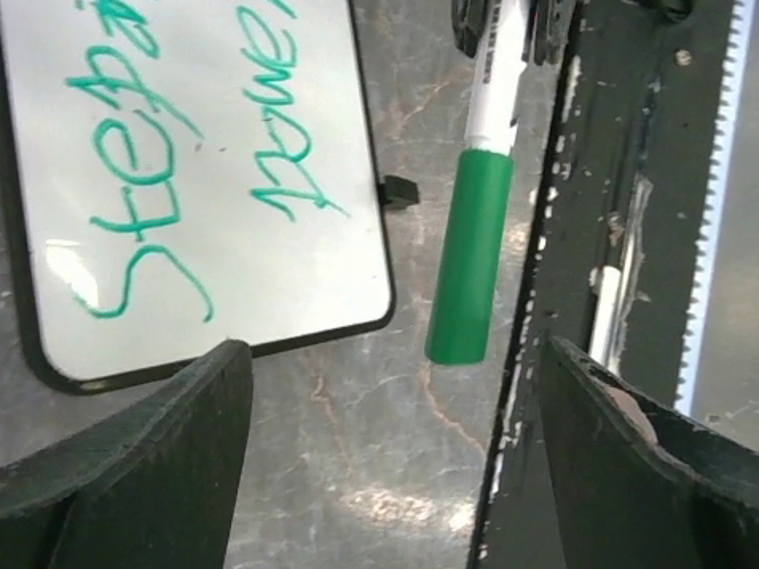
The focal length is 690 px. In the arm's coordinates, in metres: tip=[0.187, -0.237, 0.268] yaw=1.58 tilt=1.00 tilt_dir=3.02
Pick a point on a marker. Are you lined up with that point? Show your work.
Marker: pixel (467, 274)
Where the gripper would land if lowered vertically: (321, 350)
Offset right in the image ≈ 0.010 m
Offset up in the image ≈ 0.016 m
Image right, in the arm's axes = (cos(yaw), sin(yaw)) = (cos(1.58), sin(1.58)) = (-0.009, 1.000)
Image up, in the arm's axes = (-sin(yaw), cos(yaw)) = (-1.000, -0.009)
Move = offset right × image right + offset up × image up = 0.010 × (-0.009, 1.000) + 0.016 × (-1.000, -0.009) = (-0.016, 0.010) m
New position = tip + move = (0.187, -0.237) + (-0.016, 0.010) = (0.171, -0.227) m
Distance to move = √((-0.016)² + 0.010²) = 0.019 m
Lined up (within 0.02 m)? 0.019 < 0.02, so yes
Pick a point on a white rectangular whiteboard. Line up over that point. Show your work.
White rectangular whiteboard: pixel (200, 207)
Where the gripper would land if lowered vertically: (321, 350)
Offset right in the image ≈ -0.054 m
Offset up in the image ≈ 0.060 m
Image right, in the arm's axes = (cos(yaw), sin(yaw)) = (cos(1.58), sin(1.58)) = (-0.009, 1.000)
Image up, in the arm's axes = (-sin(yaw), cos(yaw)) = (-1.000, -0.009)
Move = offset right × image right + offset up × image up = -0.054 × (-0.009, 1.000) + 0.060 × (-1.000, -0.009) = (-0.060, -0.055) m
New position = tip + move = (0.187, -0.237) + (-0.060, -0.055) = (0.127, -0.292) m
Distance to move = √((-0.060)² + (-0.055)²) = 0.081 m
Lined up before moving (within 0.02 m)? 0.081 ≥ 0.02, so no
